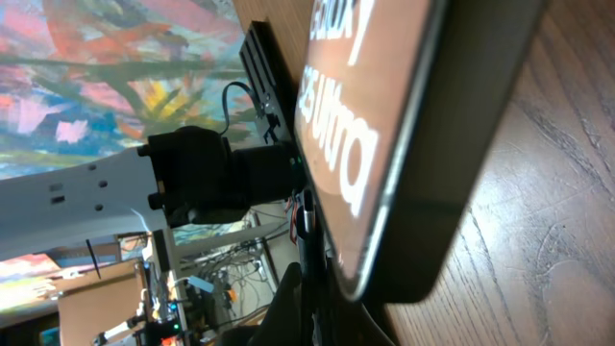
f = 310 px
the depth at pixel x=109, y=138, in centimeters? 119.3 cm
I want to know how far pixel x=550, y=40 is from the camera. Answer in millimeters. 163 mm
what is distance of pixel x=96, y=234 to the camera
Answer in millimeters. 237 mm
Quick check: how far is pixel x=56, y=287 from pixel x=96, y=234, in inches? 161.0 in
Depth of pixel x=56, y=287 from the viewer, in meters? 3.270 m
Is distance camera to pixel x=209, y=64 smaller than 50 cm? No
